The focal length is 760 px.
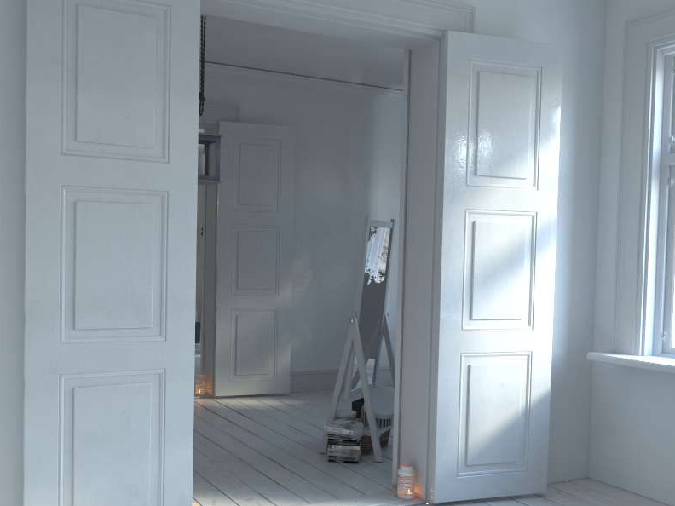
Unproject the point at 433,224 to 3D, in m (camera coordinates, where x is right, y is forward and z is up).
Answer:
(0.48, 3.81, 0.14)

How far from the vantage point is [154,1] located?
3.00 metres

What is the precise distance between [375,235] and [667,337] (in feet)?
5.76

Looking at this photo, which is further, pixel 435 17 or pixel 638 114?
pixel 638 114

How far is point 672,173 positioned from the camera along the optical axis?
404 cm

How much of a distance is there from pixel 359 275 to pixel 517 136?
1.29 metres

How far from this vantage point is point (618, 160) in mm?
4267

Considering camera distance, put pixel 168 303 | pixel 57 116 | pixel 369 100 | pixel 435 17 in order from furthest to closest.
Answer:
1. pixel 369 100
2. pixel 435 17
3. pixel 168 303
4. pixel 57 116

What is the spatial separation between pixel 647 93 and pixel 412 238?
1.44 meters

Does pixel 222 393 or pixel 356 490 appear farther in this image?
pixel 222 393

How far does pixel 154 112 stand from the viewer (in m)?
3.00

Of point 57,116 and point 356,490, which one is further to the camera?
point 356,490

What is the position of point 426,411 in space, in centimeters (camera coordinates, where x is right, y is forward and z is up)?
(45, 382, -80)

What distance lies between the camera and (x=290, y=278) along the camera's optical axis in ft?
21.6

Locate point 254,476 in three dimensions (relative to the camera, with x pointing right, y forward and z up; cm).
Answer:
(-46, 415, -125)

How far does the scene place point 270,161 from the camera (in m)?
6.51

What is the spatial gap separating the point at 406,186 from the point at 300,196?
2.86 meters

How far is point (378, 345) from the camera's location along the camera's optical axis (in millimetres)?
5045

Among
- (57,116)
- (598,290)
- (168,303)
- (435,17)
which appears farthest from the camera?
(598,290)

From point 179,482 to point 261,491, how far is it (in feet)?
3.03

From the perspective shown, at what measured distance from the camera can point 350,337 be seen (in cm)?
461

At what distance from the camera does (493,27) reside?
13.0 ft

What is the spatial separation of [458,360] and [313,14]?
5.89 ft
